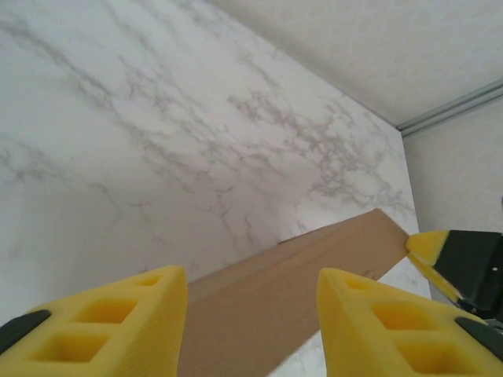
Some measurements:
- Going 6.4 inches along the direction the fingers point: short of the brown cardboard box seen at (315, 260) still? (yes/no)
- no
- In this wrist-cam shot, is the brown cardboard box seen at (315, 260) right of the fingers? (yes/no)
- yes
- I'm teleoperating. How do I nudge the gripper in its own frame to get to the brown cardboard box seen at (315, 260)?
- right: 1.8 inches; down: 3.3 inches; forward: 4.0 inches
